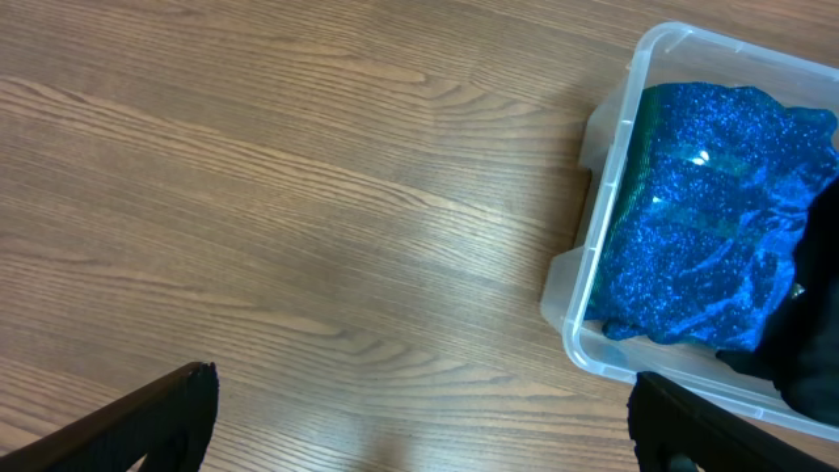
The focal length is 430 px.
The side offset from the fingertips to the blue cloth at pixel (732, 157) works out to 0.24 m to the right.
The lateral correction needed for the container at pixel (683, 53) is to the right.
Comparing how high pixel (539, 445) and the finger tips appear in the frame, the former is lower.
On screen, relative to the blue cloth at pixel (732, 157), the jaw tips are lower.
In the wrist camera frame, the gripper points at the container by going up.
